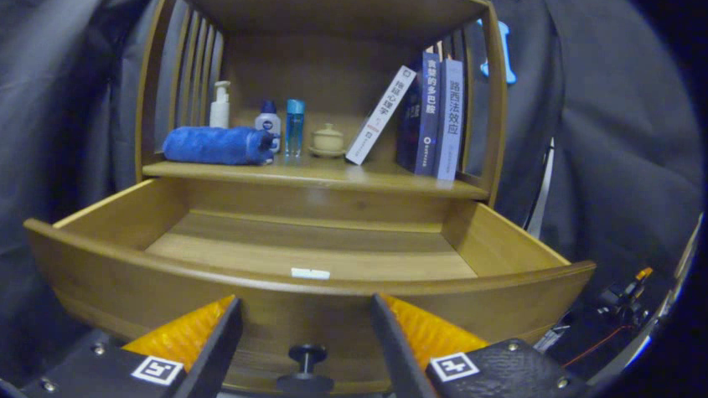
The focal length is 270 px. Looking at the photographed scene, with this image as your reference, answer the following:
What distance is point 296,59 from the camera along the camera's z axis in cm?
60.0

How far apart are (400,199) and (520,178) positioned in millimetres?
697

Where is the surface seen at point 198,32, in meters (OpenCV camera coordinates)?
(-0.289, -0.383, 0.378)

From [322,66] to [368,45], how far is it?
0.14 m

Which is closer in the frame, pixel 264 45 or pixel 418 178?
pixel 418 178

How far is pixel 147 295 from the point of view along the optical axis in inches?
5.10

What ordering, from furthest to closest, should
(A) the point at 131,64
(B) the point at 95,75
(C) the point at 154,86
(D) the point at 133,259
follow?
(A) the point at 131,64 → (B) the point at 95,75 → (C) the point at 154,86 → (D) the point at 133,259

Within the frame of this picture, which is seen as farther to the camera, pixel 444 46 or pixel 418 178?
pixel 444 46

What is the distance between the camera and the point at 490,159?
0.39 m

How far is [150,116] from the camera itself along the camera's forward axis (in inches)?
11.66

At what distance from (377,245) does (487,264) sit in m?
0.18

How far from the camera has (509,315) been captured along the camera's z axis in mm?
167

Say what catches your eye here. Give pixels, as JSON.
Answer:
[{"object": "drawer", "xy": [303, 277]}]

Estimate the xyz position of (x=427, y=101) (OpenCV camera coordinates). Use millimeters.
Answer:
(143, -204, 470)

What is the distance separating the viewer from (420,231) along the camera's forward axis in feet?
1.66

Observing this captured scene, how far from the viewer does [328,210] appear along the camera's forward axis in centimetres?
46.8

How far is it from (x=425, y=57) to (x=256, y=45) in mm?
424

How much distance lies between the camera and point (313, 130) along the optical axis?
2.158 ft
